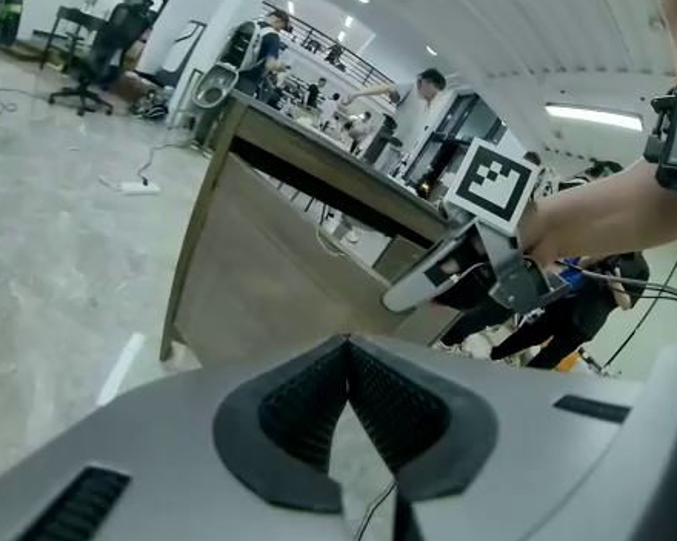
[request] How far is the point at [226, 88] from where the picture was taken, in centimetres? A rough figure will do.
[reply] Somewhere near 158cm.
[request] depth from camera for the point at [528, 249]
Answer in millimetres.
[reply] The point at [528, 249] sits about 185mm away.
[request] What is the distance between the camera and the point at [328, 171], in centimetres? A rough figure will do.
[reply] I'd say 38cm.
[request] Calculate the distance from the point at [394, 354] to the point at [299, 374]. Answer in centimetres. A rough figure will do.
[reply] approx 4cm
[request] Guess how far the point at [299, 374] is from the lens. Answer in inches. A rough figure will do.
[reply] Looks like 3in.
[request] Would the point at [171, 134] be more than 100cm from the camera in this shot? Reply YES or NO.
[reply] YES
